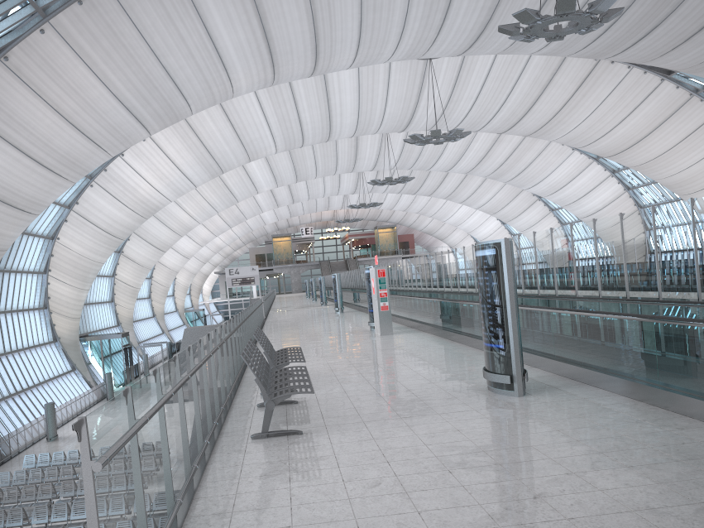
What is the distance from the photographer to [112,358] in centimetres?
5286

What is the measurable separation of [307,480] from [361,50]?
29.3m

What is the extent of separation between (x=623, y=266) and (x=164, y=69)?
22179 mm

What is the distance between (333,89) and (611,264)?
35.5m

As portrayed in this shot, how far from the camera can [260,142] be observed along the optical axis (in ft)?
160

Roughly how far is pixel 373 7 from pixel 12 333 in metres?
26.6

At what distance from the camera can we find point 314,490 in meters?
5.51

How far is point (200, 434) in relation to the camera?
23.0 feet

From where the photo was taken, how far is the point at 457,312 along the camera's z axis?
16.1m

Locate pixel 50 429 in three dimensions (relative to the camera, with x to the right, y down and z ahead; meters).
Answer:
(-14.61, 8.05, 35.22)

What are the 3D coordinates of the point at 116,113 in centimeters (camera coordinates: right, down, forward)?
(-952, -606, 2961)

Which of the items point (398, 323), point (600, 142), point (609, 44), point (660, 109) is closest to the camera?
point (398, 323)

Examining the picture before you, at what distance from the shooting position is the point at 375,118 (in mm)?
49586

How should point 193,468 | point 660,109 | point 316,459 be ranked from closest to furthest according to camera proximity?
1. point 193,468
2. point 316,459
3. point 660,109

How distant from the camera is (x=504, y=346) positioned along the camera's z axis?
346 inches

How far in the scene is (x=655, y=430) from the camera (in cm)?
646

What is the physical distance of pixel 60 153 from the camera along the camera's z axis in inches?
1169

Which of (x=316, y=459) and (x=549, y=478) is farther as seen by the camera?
(x=316, y=459)

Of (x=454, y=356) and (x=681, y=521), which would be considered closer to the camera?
(x=681, y=521)

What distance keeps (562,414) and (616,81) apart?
43705 millimetres

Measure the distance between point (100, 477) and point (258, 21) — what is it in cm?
2713

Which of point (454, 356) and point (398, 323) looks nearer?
point (454, 356)

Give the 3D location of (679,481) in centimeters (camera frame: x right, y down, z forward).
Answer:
(223, 148, 499)
